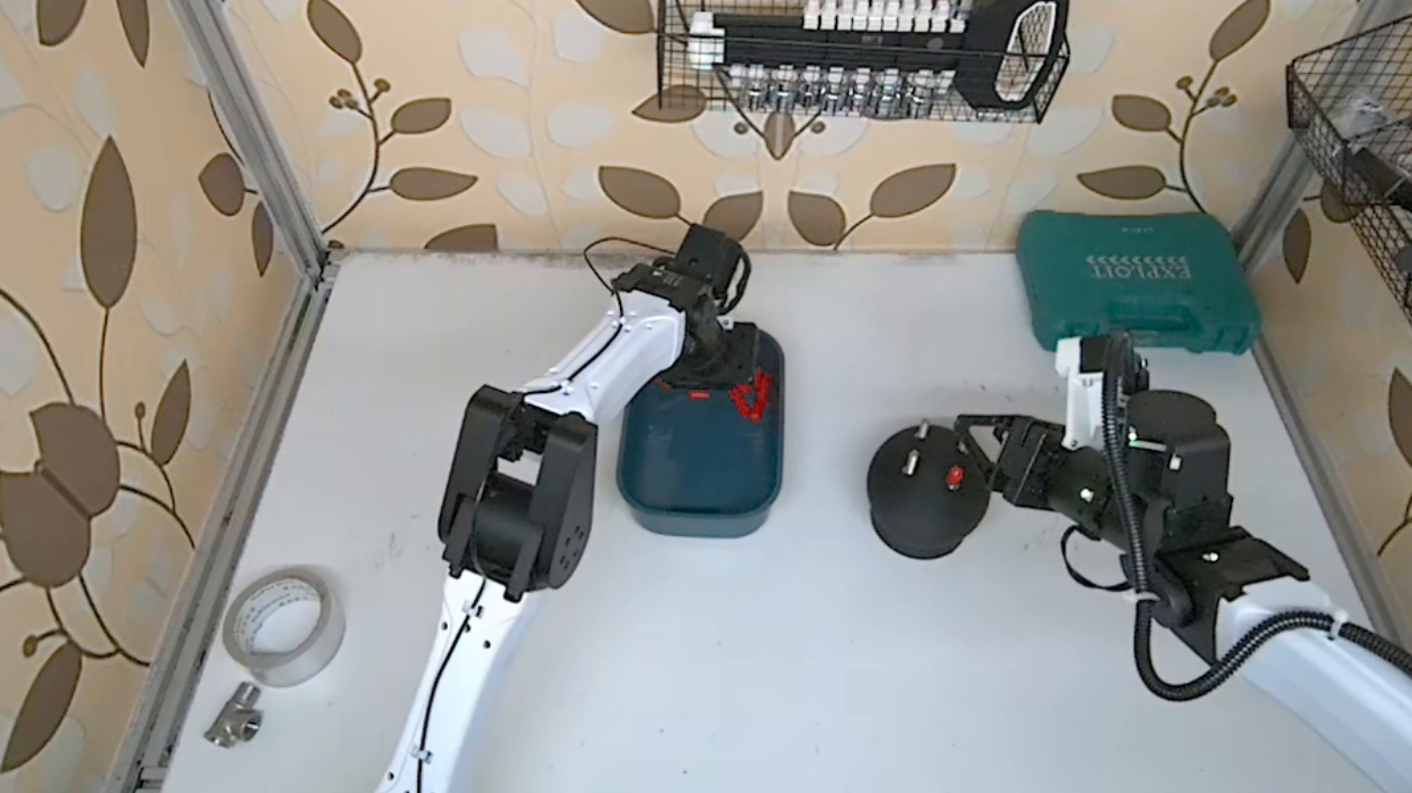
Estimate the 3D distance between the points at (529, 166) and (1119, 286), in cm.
71.2
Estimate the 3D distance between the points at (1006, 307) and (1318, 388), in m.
0.368
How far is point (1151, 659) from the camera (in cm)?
61.0
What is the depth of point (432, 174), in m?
1.159
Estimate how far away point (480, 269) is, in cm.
122.5
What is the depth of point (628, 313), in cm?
78.8
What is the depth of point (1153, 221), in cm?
119.4
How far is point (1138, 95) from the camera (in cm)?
109.6
